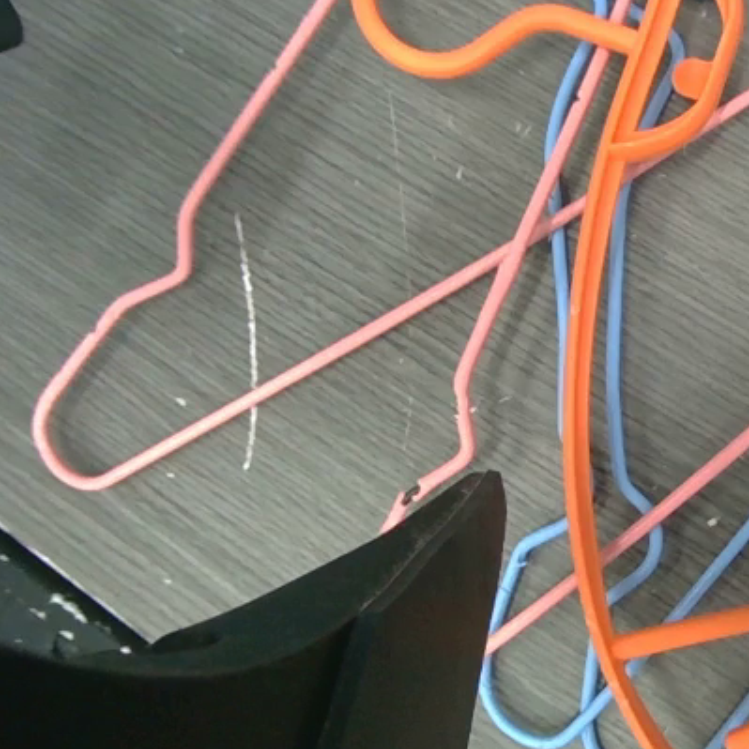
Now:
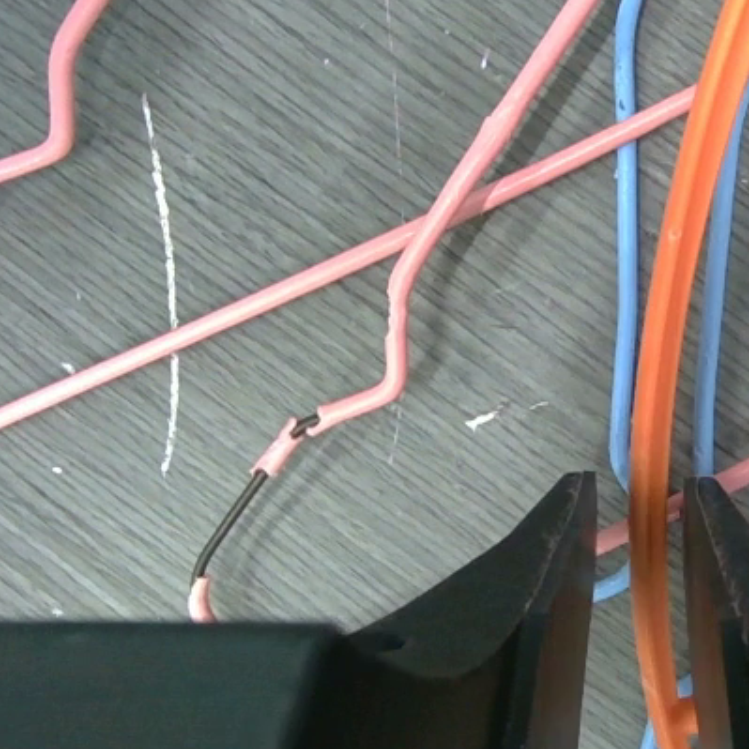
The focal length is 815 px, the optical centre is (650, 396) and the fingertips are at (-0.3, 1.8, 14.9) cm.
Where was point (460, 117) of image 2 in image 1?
[445, 211]
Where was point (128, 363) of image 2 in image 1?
[232, 409]
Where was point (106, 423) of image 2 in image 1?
[206, 439]
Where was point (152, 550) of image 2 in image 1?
[236, 528]
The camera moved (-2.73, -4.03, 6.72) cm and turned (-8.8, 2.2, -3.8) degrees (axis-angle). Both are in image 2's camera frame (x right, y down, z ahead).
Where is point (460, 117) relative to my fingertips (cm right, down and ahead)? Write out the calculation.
Same point in image 1: (445, 211)
Lens distortion: small
With the camera's turn undone = (445, 211) rotated by (8.8, -2.2, 3.8) degrees = (418, 55)
Disparity in y = 55 - 117 = -62 px
Pixels from centre = 55 - 396 = -341 px
Depth = (focal length × move down - pixels from centre × move ahead) / disparity = (815 × (-4.03) - (-341) × 6.72) / (-62) = (-3284.45 - (-2291.52)) / (-62) = -992.93 / (-62) = 16.0 cm
Right of the camera = (x - centre x) × depth / focal length = (460 - 650) × 16.0 / 815 = -3.7 cm
Down from the camera = (y - centre y) × depth / focal length = (117 - 396) × 16.0 / 815 = -5.5 cm
Offset = (right, down, depth) - fingertips = (-3.7, -5.5, 16.0) - (-0.3, 1.8, 14.9) = (-3.4, -7.3, 1.1) cm
If I closed now, would that point be between the fingertips? no
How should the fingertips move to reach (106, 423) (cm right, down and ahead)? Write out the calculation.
Same point in image 1: (206, 439)
Lens distortion: small
With the camera's turn undone = (206, 439) rotated by (8.8, -2.2, 3.8) degrees = (164, 282)
Disparity in y = 282 - 423 = -141 px
Pixels from centre = 282 - 396 = -114 px
Depth = (focal length × move down - pixels from centre × move ahead) / disparity = (815 × (-4.03) - (-114) × 6.72) / (-141) = (-3284.45 - (-766.08)) / (-141) = -2518.37 / (-141) = 17.9 cm
Right of the camera = (x - centre x) × depth / focal length = (106 - 650) × 17.9 / 815 = -11.9 cm
Down from the camera = (y - centre y) × depth / focal length = (423 - 396) × 17.9 / 815 = 0.6 cm
Offset = (right, down, depth) - fingertips = (-11.9, 0.6, 17.9) - (-0.3, 1.8, 14.9) = (-11.6, -1.2, 3.0) cm
If I closed now, would that point be between the fingertips? no
